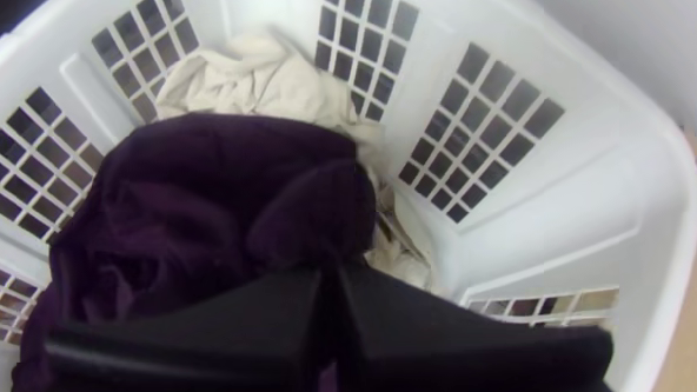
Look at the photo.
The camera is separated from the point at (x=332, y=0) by 293 millimetres.
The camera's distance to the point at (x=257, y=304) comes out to 67 millimetres.
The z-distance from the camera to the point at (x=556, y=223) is 287 millimetres.
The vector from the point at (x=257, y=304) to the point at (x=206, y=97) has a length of 309 millimetres.
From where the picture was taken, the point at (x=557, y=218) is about 285 millimetres away.
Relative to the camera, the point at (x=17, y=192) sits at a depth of 241 millimetres.
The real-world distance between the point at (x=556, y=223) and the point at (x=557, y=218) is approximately 4 millimetres.
